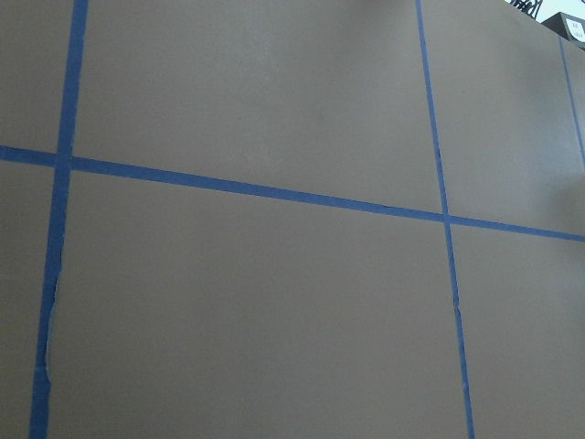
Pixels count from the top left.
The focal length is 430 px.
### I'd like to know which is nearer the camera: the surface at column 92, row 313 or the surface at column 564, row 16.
Pretty sure it's the surface at column 92, row 313.

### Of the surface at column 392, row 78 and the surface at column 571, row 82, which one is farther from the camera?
the surface at column 571, row 82

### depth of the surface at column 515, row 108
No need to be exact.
Close to 65 cm.

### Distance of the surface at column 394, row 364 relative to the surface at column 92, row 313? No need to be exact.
roughly 27 cm

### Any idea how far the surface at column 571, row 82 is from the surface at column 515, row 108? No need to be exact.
Roughly 24 cm.

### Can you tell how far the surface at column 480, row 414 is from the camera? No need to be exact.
The camera is 46 cm from the surface at column 480, row 414.

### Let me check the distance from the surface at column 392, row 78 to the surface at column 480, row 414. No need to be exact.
I get 39 cm.

